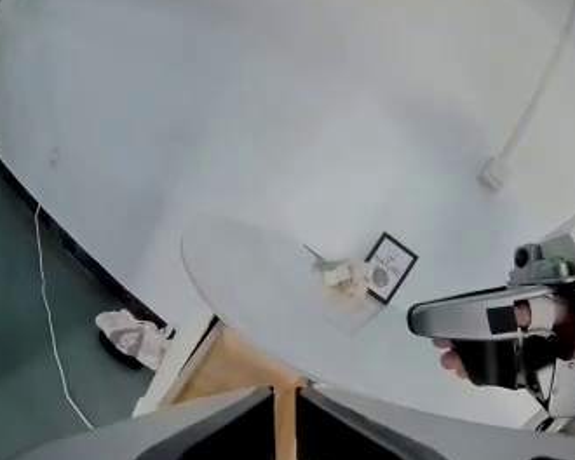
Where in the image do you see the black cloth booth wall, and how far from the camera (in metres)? not in this picture
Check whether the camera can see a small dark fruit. no
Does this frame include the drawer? yes
